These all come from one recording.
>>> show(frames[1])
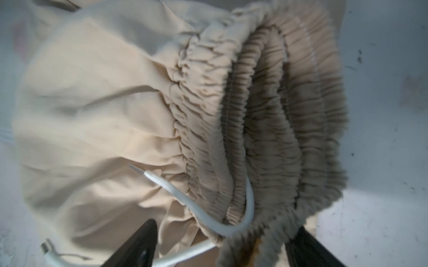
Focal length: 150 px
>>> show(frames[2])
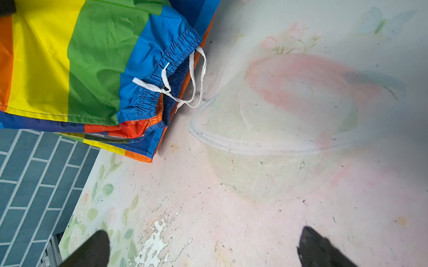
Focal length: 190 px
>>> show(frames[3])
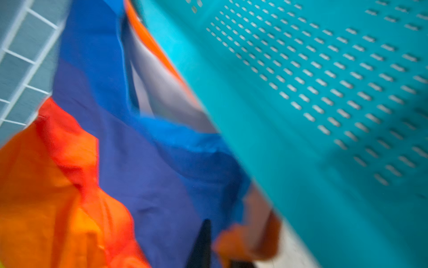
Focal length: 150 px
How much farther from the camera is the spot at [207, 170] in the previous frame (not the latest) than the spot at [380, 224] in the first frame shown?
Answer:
19 centimeters.
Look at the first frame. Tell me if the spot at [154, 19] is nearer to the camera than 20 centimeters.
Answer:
Yep.
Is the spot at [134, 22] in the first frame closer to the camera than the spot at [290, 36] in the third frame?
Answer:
Yep.
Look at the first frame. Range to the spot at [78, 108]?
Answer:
~12 centimeters.
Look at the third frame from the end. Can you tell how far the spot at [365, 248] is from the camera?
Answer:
~12 centimeters.
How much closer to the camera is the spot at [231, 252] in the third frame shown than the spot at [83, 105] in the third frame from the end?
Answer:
4 centimeters.
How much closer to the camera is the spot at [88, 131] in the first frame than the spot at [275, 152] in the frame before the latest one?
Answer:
14 centimeters.
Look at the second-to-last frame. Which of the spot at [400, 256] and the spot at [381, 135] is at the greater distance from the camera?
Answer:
The spot at [381, 135].
